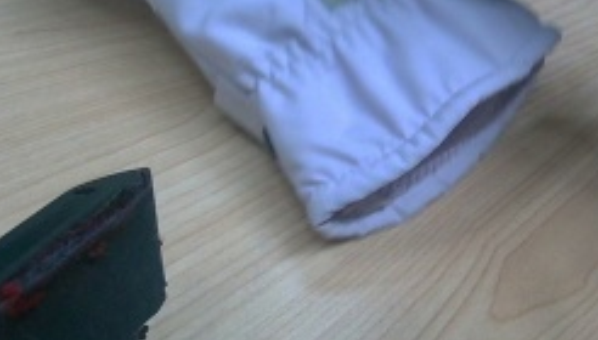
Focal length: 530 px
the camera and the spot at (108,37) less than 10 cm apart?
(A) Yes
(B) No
B

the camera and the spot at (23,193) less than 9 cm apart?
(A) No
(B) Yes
A

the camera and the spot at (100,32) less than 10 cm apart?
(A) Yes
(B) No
B

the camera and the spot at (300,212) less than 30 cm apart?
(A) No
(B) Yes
B

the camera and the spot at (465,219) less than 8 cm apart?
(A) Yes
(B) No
B

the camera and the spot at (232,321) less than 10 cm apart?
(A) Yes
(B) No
B

